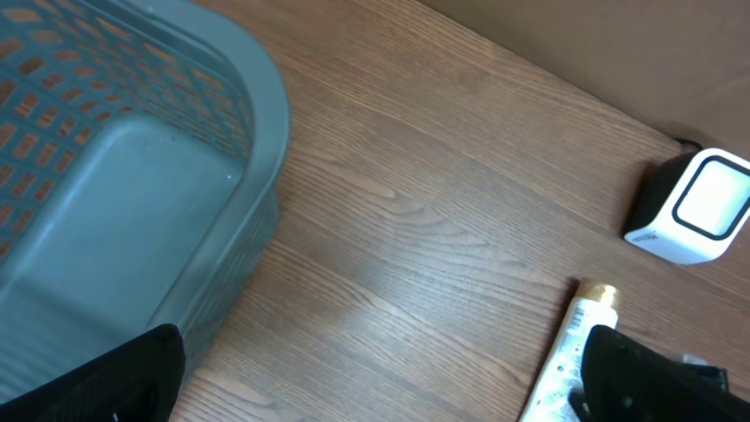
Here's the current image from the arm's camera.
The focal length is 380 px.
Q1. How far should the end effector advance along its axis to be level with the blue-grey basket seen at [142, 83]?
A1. 274 millimeters in the pointing direction.

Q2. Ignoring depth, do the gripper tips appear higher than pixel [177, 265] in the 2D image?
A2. No.

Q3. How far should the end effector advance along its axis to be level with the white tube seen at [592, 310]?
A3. 283 millimeters in the pointing direction.

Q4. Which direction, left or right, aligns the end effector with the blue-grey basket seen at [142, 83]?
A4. Pretty sure it's left.

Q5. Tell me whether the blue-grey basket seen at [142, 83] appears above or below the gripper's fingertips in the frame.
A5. The blue-grey basket seen at [142, 83] appears above the gripper's fingertips in the frame.

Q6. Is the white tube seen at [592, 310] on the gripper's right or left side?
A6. Right, I think.

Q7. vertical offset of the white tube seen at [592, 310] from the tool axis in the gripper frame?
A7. You'd move 230 millimeters down.

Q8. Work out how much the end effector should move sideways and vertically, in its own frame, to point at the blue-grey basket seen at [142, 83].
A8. Shift 205 millimeters left and 28 millimeters up.

